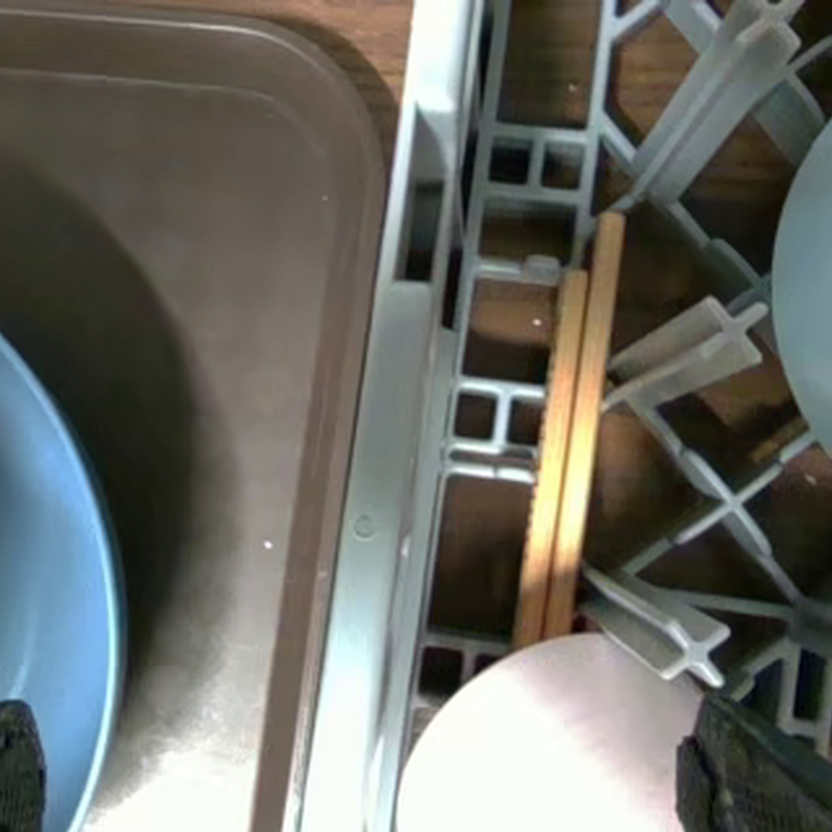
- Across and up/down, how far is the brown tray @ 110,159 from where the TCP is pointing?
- 71 mm to the left / 50 mm up
